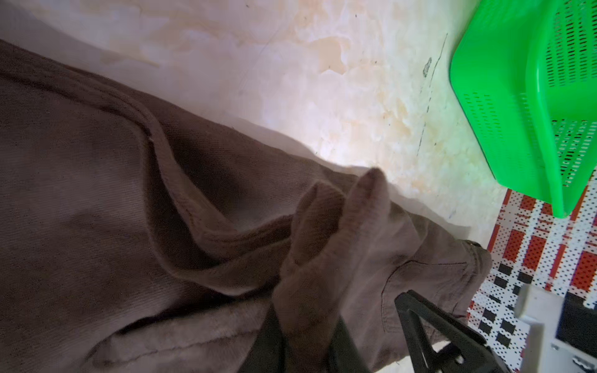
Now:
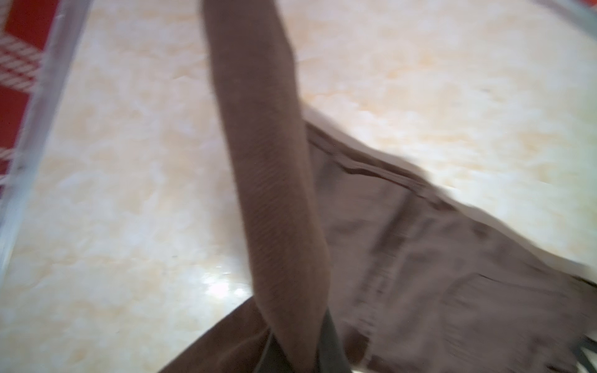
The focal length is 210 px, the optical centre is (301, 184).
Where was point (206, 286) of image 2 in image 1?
out of view
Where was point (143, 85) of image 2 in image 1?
out of view
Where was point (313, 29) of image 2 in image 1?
out of view
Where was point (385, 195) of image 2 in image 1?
out of view
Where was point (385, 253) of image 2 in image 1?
out of view
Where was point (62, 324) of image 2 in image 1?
out of view
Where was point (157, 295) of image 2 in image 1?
out of view
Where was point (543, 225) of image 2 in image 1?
[343, 135]
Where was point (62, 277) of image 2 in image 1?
out of view
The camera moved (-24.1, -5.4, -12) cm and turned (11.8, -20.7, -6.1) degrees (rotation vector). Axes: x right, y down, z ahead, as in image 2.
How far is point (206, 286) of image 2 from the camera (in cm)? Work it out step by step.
Match in image 1: out of view, so can't triangulate
Depth by eye ≈ 25.0 cm
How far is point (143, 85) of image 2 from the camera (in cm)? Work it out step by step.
Match in image 1: out of view, so can't triangulate
Depth by eye ≈ 23.0 cm
